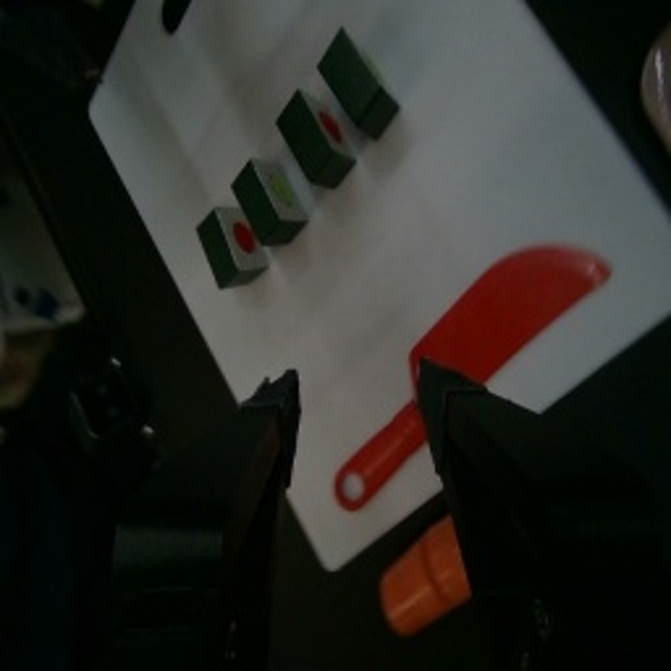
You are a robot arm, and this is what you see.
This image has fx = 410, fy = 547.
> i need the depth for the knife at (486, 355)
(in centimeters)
That's 24.7 cm.
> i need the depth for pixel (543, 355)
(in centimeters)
That's 23.9 cm.
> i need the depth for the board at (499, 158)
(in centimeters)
That's 23.3 cm.
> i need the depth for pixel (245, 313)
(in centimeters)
That's 30.6 cm.
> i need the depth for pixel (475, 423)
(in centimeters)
That's 9.8 cm.
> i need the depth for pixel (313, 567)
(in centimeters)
That's 31.4 cm.
